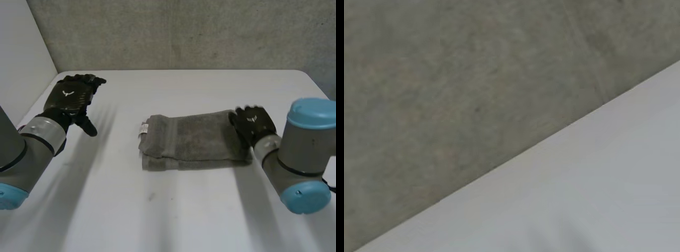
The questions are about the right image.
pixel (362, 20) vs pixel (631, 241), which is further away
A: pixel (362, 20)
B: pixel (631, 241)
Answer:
A
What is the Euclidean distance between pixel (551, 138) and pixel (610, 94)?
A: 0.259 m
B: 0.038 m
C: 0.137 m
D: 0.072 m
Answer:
C
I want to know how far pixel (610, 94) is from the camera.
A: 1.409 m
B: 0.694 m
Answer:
B
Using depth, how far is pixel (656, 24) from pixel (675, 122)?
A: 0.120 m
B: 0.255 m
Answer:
B
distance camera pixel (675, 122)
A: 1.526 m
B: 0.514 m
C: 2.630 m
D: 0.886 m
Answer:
B
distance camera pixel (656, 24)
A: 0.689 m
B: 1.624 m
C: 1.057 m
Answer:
A
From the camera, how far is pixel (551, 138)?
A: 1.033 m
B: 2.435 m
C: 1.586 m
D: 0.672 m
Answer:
D
